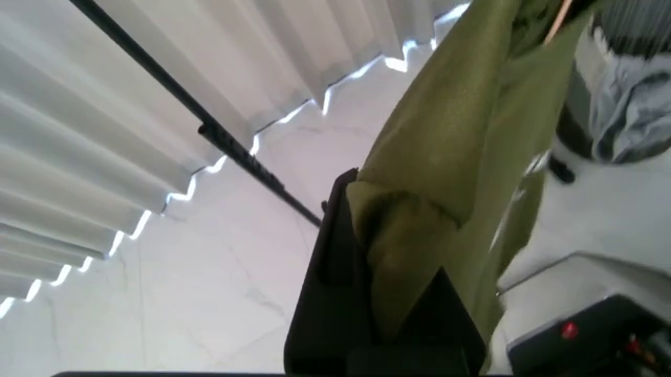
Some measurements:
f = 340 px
the surface at 60,66 distance from viewpoint: 1.08 m
the surface at 304,86 depth value: 1.45 m
nearer to lens (the surface at 101,246 / the surface at 21,113): the surface at 21,113
the surface at 355,148 z-depth: 1.41 m
est. distance the surface at 60,66 to the surface at 101,246: 0.89 m
sensor-to-surface at 90,355 distance: 1.43 m
